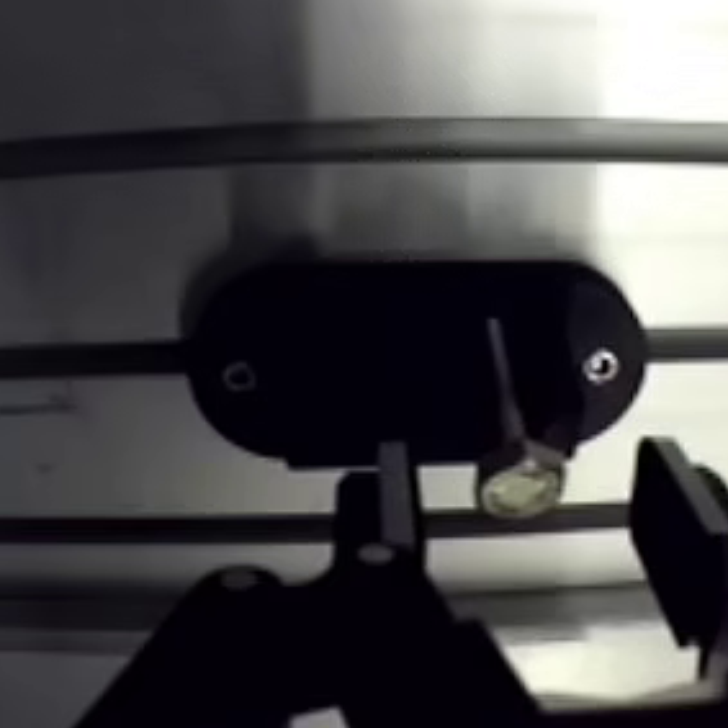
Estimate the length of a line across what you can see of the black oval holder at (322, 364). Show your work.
Real span ≈ 10.3 cm
Opposite edges: (186, 366), (646, 366)
Span in the image = 646 - 186 = 460 px
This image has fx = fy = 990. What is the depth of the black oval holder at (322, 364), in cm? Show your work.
Distance = focal length * real span / span in the image = 990 * 10.3 / 460 = 22.2 cm
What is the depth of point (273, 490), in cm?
24.6
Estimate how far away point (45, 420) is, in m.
0.24
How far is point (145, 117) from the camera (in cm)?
20.1
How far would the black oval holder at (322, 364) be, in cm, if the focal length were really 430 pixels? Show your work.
Distance = focal length * real span / span in the image = 430 * 10.3 / 460 = 9.6 cm
